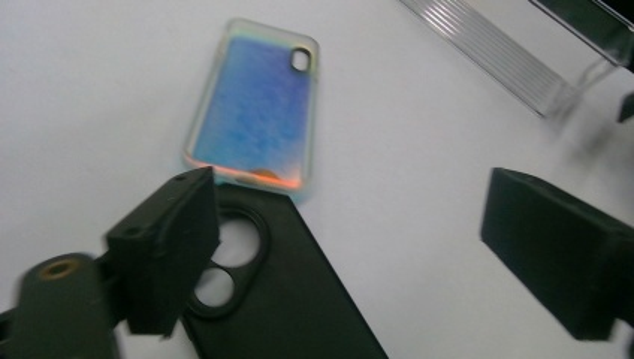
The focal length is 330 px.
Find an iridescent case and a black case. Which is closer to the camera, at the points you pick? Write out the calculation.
Iridescent case: at (257, 105), depth ≈ 22.7 cm
Black case: at (284, 298), depth ≈ 16.3 cm
Depths: 16.3 < 22.7
Closer to the camera: black case
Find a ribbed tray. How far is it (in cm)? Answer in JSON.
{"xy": [507, 51], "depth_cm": 36.2}
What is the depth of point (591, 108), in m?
0.360
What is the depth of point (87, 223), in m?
0.163
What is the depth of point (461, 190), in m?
0.247
